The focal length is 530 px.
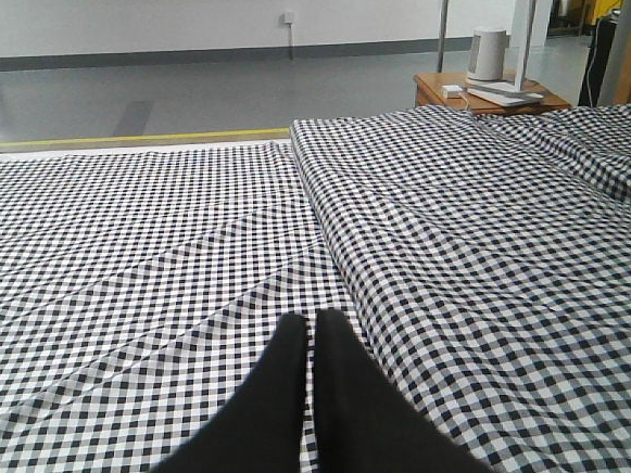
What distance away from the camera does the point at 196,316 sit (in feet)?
2.723

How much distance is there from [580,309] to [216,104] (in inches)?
123.62

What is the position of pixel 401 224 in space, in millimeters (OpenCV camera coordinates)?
(145, -21, 904)

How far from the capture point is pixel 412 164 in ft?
3.675

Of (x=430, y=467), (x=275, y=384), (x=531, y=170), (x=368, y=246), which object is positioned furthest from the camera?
(x=531, y=170)

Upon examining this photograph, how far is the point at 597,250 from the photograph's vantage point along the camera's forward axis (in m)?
0.781

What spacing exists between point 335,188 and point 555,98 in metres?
1.088

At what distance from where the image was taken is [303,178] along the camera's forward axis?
1208mm

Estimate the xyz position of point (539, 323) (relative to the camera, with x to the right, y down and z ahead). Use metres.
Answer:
(0.268, 0.105, 0.655)

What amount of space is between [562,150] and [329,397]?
1.293 m

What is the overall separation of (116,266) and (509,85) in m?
1.459

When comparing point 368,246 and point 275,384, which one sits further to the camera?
point 368,246

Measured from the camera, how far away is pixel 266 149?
4.712 ft

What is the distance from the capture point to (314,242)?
100.4cm

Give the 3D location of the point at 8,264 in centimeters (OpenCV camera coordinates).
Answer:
(-55.2, 4.9, 96.9)

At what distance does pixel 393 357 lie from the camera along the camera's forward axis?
669 mm

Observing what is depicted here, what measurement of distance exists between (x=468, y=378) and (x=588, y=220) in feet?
1.382

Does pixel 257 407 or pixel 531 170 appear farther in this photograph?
pixel 531 170

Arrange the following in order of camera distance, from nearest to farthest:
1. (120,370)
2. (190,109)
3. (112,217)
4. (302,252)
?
(120,370)
(302,252)
(112,217)
(190,109)

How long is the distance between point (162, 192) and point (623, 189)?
3.128ft

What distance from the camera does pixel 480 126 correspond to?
4.171 feet

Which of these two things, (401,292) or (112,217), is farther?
(112,217)

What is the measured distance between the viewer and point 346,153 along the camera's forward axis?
1205mm
